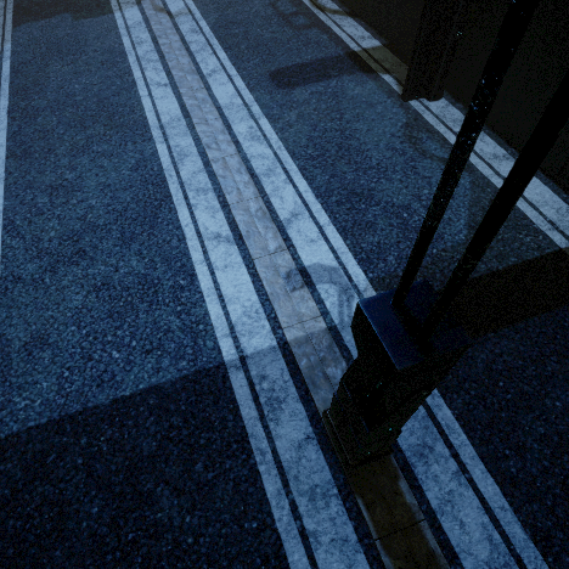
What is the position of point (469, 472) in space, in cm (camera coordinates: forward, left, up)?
(406, -191, -196)

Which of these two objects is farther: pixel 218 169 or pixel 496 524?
pixel 218 169

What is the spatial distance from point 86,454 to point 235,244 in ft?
11.2

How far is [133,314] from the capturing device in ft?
17.1

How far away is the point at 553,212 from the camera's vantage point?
20.6ft

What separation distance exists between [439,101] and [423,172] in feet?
7.40

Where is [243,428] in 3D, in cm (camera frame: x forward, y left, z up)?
(431, 47, -164)

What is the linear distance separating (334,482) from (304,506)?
404mm

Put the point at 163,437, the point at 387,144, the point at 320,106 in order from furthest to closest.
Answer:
the point at 320,106, the point at 387,144, the point at 163,437

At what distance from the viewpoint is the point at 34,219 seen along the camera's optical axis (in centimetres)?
633

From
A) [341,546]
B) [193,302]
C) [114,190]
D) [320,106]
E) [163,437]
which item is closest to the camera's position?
[341,546]

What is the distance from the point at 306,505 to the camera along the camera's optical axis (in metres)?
3.86

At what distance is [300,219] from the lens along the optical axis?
20.5 ft

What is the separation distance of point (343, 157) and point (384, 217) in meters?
1.59

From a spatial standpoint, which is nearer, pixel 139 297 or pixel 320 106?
pixel 139 297

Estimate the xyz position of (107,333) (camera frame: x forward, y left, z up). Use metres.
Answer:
(5.04, 2.37, -0.66)

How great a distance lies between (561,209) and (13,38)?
13409 mm

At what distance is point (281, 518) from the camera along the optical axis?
379 cm

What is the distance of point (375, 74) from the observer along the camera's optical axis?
8.81m

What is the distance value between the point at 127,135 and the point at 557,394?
8.13 meters

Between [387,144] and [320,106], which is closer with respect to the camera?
[387,144]

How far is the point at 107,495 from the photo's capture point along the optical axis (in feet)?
12.8

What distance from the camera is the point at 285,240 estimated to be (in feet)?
19.8
